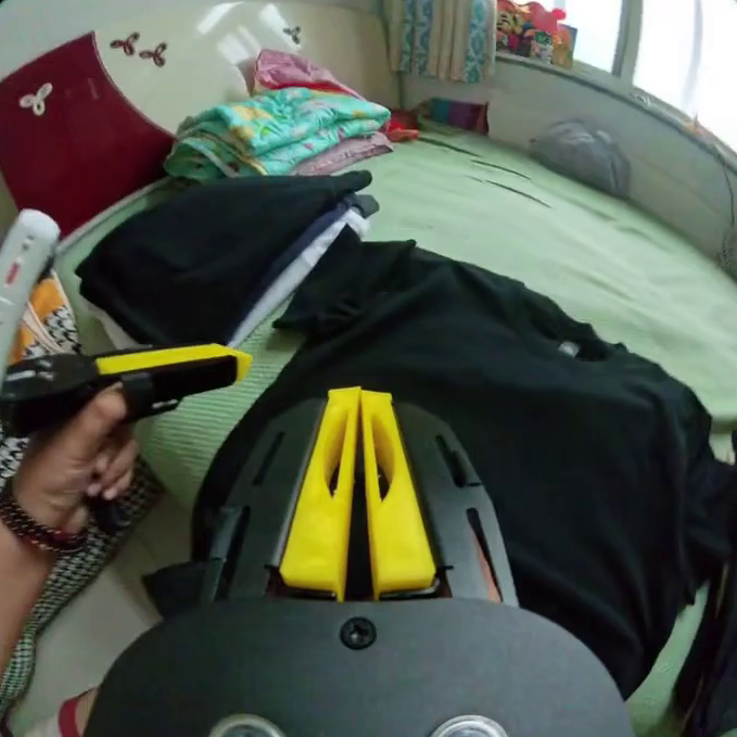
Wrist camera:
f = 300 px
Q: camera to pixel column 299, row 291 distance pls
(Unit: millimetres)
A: 366mm.
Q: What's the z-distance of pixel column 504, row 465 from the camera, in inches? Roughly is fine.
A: 9in.
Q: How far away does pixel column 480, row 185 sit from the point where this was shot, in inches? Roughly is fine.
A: 26in.
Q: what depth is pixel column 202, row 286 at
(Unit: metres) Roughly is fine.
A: 0.31m.
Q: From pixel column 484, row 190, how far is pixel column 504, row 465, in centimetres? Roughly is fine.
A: 68cm.
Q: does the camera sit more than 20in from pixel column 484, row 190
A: Yes.
